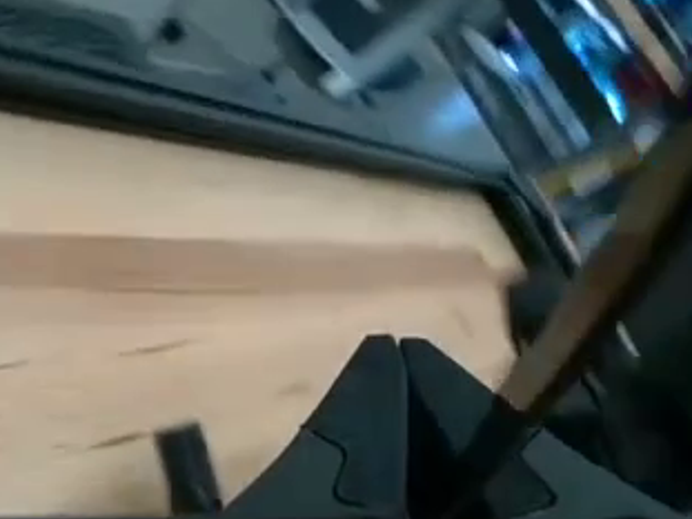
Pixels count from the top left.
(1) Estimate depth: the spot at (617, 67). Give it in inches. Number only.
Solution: 96.6
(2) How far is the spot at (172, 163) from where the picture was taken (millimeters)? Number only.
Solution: 319
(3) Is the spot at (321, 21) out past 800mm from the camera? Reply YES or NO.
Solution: YES.
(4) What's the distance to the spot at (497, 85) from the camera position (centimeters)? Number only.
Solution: 262.1
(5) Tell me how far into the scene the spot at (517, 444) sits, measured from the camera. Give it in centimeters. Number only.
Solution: 7.1
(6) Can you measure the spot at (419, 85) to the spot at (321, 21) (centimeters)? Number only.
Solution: 32.3
